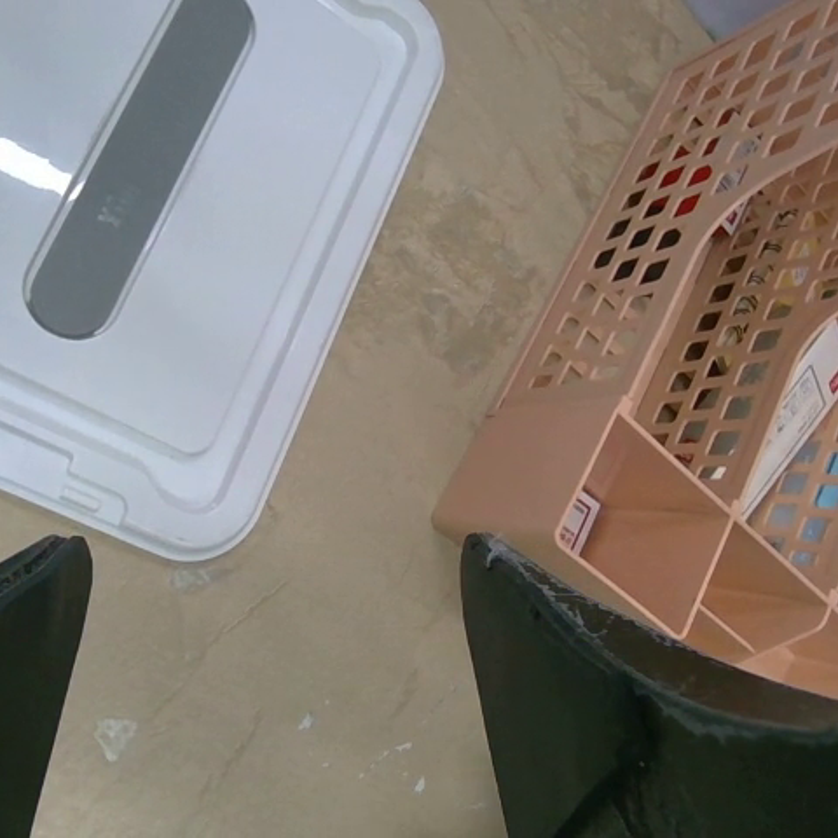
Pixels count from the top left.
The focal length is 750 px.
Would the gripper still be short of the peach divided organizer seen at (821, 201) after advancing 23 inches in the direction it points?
No

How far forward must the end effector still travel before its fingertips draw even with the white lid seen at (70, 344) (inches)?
Roughly 5.4 inches

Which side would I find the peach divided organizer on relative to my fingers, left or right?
Right

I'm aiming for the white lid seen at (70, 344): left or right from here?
Left

